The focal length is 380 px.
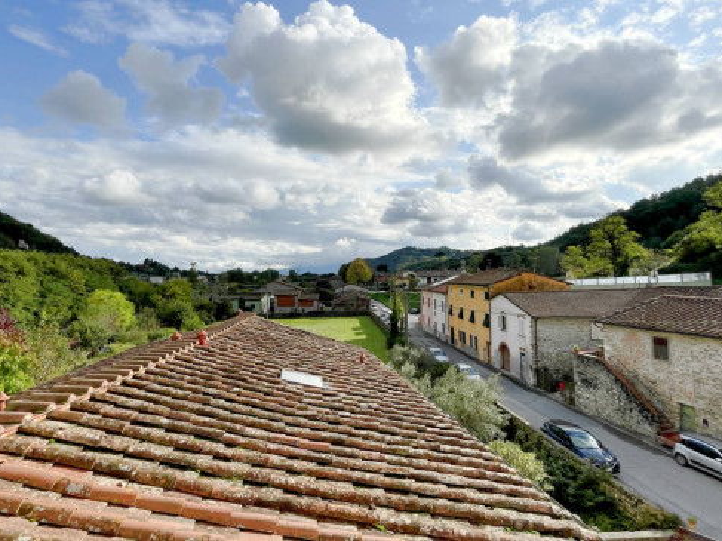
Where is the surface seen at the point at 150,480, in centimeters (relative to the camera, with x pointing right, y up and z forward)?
(-175, -175, 305)

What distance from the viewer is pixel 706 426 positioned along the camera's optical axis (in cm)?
1734

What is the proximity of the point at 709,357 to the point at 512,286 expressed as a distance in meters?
16.5

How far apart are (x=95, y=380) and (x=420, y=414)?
5.16 meters

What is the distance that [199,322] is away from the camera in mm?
38745

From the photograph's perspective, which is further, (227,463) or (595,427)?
(595,427)

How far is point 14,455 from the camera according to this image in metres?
2.87

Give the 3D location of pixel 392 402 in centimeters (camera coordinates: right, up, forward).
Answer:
(56, -253, 737)

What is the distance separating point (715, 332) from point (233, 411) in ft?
65.5

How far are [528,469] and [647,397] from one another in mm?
11996

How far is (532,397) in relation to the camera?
24.9 metres

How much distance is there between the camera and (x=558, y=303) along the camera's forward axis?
28.0 meters

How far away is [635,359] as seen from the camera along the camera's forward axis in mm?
20234

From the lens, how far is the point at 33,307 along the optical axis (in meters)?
33.6

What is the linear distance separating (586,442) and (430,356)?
41.7ft

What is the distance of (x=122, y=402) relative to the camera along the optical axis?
163 inches

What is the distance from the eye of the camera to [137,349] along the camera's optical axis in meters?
8.26

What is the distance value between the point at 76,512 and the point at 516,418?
18878 millimetres

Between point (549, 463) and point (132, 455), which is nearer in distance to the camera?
point (132, 455)

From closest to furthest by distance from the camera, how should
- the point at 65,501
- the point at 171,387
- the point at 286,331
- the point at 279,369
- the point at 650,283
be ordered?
the point at 65,501 < the point at 171,387 < the point at 279,369 < the point at 286,331 < the point at 650,283

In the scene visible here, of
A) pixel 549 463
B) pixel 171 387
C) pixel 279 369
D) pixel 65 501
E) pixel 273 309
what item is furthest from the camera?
pixel 273 309

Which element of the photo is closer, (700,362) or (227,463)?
(227,463)

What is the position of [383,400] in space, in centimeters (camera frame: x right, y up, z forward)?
(39, -248, 729)
